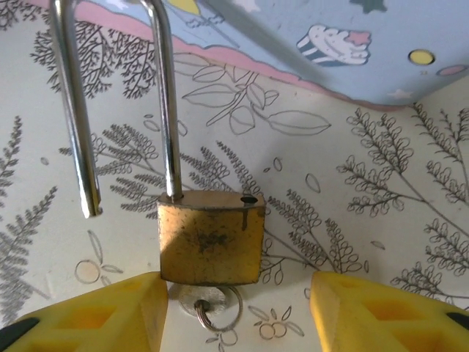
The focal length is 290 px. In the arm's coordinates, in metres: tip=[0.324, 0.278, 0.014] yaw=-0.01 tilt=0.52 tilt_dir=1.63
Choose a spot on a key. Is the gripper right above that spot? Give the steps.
Key: pixel (209, 303)
Going straight down, the gripper lands at: (240, 284)
Error right in the image ≈ -0.010 m
Error up in the image ≈ -0.006 m
Image right, in the arm's axes = (cos(yaw), sin(yaw)) = (cos(-0.01), sin(-0.01)) = (1.000, -0.010)
Image up, in the arm's axes = (-sin(yaw), cos(yaw)) = (0.010, 1.000)
Move = error right × image right + error up × image up = -0.010 × (1.000, -0.010) + (-0.006) × (0.010, 1.000) = (-0.010, -0.006) m
Target = tip + move = (0.324, 0.278) + (-0.010, -0.006) = (0.314, 0.272) m
Distance to move = √((-0.010)² + (-0.006)²) = 0.012 m
Lined up (within 0.02 m)? 0.012 < 0.02, so yes
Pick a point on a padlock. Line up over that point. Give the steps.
Padlock: pixel (211, 238)
Going straight down, the gripper lands at: (240, 284)
Error right in the image ≈ -0.007 m
Error up in the image ≈ 0.017 m
Image right, in the arm's axes = (cos(yaw), sin(yaw)) = (cos(-0.01), sin(-0.01)) = (1.000, -0.010)
Image up, in the arm's axes = (-sin(yaw), cos(yaw)) = (0.010, 1.000)
Move = error right × image right + error up × image up = -0.007 × (1.000, -0.010) + 0.017 × (0.010, 1.000) = (-0.007, 0.017) m
Target = tip + move = (0.324, 0.278) + (-0.007, 0.017) = (0.317, 0.295) m
Distance to move = √((-0.007)² + 0.017²) = 0.018 m
Lined up before moving (within 0.02 m)? 0.018 < 0.02, so yes
